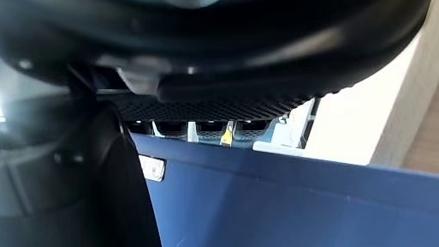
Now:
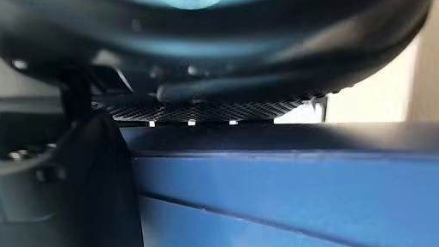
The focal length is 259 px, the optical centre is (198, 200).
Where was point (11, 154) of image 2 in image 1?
on the gripper
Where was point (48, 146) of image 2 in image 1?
on the gripper
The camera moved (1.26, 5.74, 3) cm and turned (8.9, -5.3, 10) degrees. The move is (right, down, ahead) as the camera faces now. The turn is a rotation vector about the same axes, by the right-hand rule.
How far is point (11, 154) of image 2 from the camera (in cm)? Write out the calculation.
Same point in image 1: it moves with the camera, so can't triangulate
Depth by eye ≈ 4.5 cm
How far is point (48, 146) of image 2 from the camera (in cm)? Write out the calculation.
Same point in image 1: it moves with the camera, so can't triangulate
Depth by eye ≈ 4.8 cm
